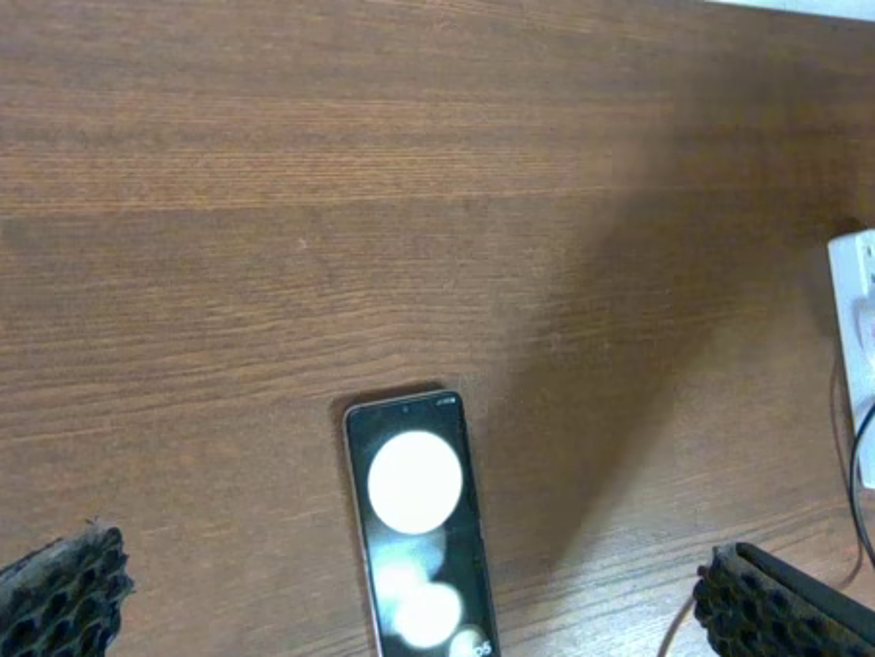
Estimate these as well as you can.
1. Forward gap along the gripper's pointing direction between gripper tips and the phone at column 415, row 487? No need to be exact. Use a full sentence.
Counting only the direction the gripper points, the phone at column 415, row 487 is ahead of the jaw tips by 21 cm.
